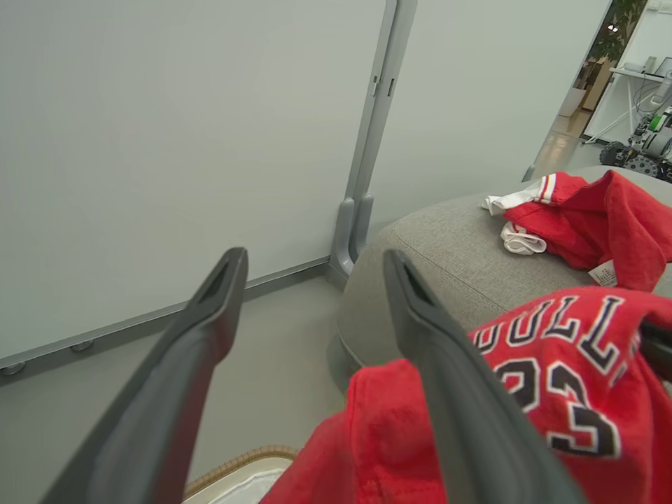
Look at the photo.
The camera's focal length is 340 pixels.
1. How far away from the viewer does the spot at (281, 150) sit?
23.7 inches
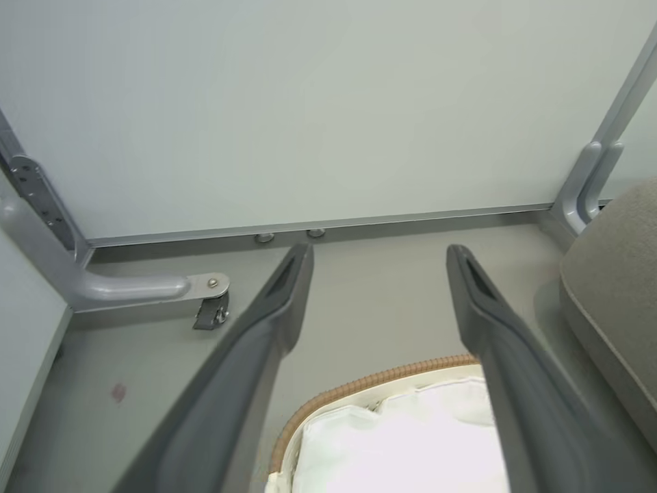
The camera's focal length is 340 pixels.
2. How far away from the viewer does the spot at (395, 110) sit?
19.9 inches
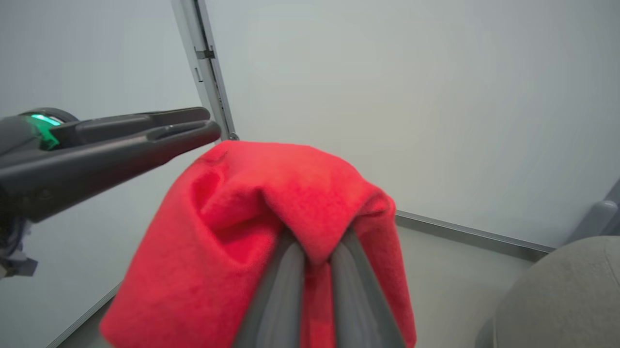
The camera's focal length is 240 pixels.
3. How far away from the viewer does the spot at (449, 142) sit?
20.7 inches
